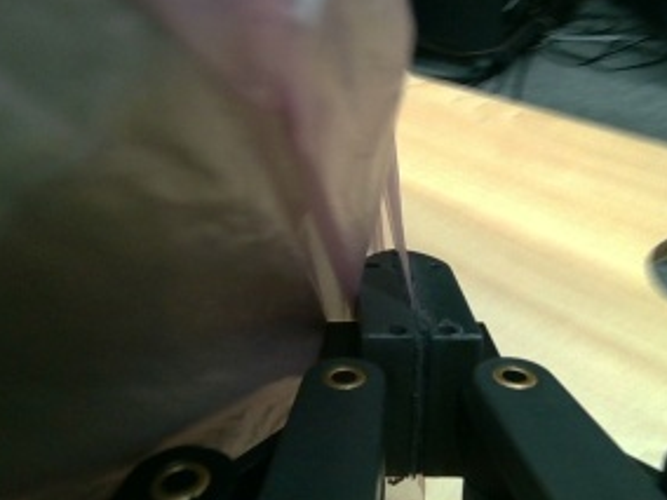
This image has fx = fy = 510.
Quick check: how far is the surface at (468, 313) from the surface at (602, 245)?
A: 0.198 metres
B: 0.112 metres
A: 0.198 metres
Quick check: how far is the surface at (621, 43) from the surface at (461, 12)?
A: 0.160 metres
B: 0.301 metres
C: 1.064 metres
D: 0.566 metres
D: 0.566 metres
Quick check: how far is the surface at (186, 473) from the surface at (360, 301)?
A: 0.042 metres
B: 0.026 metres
A: 0.042 metres
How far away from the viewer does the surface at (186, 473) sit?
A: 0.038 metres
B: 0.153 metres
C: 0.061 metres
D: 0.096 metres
C: 0.061 metres
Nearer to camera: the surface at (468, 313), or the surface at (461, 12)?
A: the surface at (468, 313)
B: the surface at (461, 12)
A: the surface at (468, 313)
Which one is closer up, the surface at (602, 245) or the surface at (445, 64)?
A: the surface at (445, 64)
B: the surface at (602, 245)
B: the surface at (602, 245)
